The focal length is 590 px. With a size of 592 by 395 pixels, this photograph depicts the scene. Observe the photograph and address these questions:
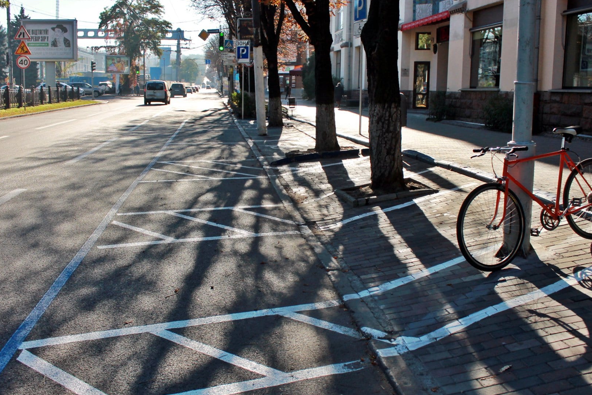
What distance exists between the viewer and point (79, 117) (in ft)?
90.4

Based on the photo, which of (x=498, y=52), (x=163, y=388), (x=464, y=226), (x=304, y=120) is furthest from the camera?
(x=304, y=120)

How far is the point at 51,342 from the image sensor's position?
4059mm

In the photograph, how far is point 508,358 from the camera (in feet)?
12.4

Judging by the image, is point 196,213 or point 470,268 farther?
point 196,213

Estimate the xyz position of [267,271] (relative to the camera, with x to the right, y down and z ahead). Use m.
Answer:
(-0.27, 0.71, 5.72)

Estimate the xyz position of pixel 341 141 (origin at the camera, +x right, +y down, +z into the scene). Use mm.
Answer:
(1222, -1508, 16044)

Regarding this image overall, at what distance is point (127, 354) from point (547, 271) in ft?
11.5

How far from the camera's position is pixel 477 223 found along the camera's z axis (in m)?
5.12

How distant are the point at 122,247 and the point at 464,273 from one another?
3.54m

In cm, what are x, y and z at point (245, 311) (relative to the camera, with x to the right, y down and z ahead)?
(-40, 91, 473)

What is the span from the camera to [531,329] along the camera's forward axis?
4.13 meters

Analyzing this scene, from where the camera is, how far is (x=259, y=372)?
3718mm

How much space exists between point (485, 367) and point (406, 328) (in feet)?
2.49

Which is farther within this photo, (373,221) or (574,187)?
(373,221)

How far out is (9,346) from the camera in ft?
13.0

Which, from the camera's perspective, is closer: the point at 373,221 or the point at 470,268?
the point at 470,268

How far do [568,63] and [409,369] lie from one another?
13.7 meters

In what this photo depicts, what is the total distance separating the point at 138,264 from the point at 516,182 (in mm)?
3622

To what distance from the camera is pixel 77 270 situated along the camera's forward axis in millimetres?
5602

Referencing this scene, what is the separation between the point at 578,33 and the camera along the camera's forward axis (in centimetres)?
1463

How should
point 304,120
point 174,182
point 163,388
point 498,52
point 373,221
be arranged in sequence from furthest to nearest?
point 304,120, point 498,52, point 174,182, point 373,221, point 163,388

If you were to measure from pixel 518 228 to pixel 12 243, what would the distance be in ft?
17.0
